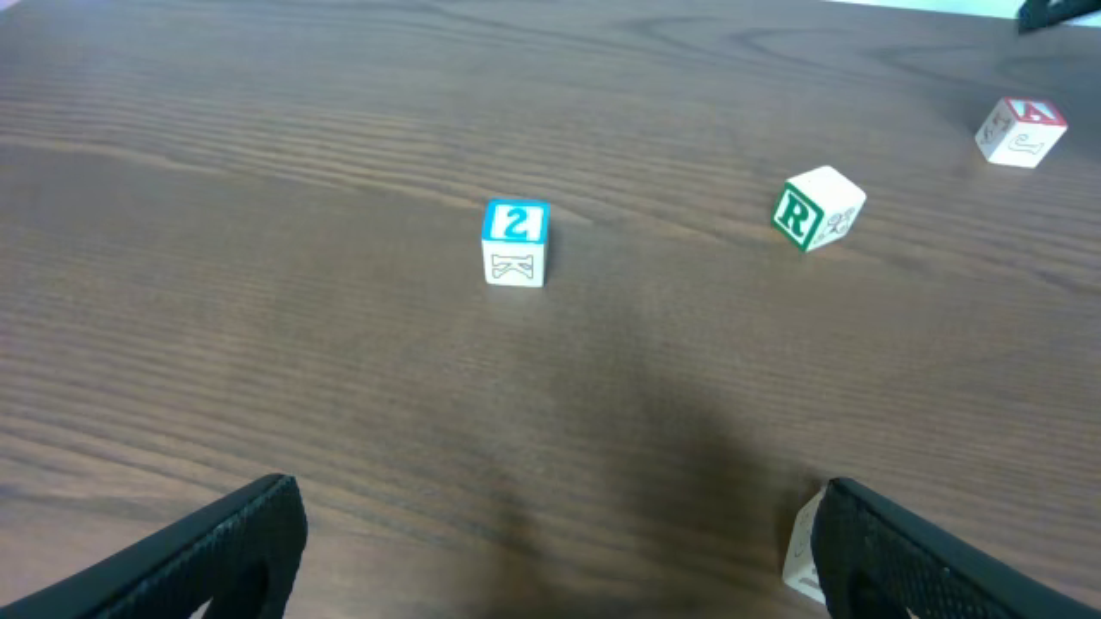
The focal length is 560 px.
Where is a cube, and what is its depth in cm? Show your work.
Position in the image: (518, 217)
Edge pixels: (511, 284), (517, 200)
Size in pixels = sqrt((517 - 511)**2 + (284 - 200)**2) = 84 px
Actual size ~ 4.1 cm
Distance = focal length * actual size / size in pixels = 560 * 4.1 / 84 = 27.3 cm
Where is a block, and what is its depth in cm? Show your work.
Position in the image: (1022, 129)
Edge pixels: (993, 111), (1046, 152)
Size in pixels = sqrt((1046 - 993)**2 + (152 - 111)**2) = 67 px
Actual size ~ 4.0 cm
Distance = focal length * actual size / size in pixels = 560 * 4.0 / 67 = 33.4 cm
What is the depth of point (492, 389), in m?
0.242
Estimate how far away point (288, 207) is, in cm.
31.1
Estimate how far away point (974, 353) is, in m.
0.263
